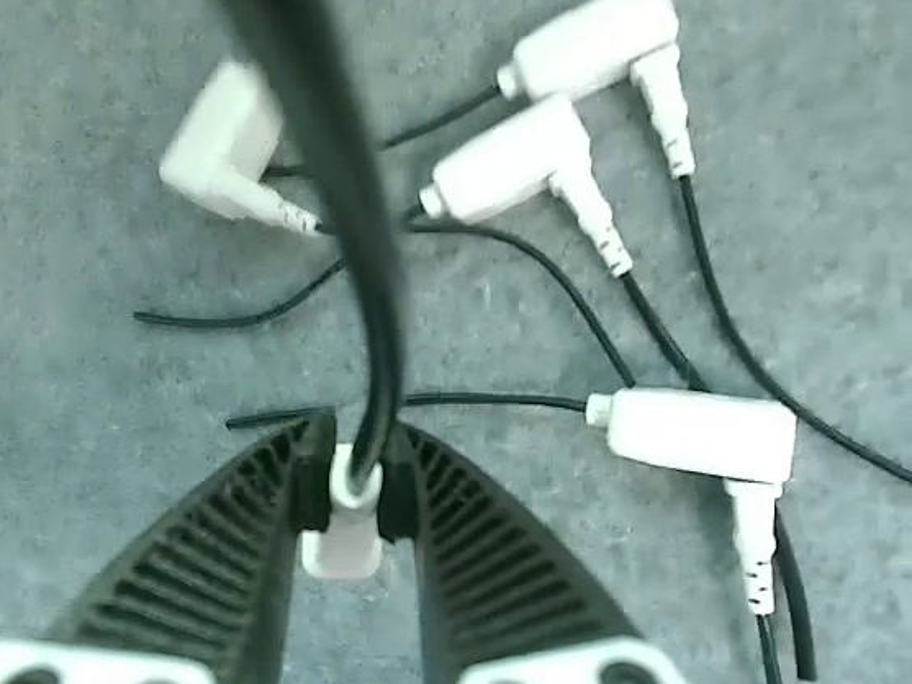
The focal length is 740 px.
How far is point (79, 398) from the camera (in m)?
0.294
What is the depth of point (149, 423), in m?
0.285
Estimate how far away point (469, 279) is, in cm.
25.7
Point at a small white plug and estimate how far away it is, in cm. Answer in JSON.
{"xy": [655, 72], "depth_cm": 22.7}
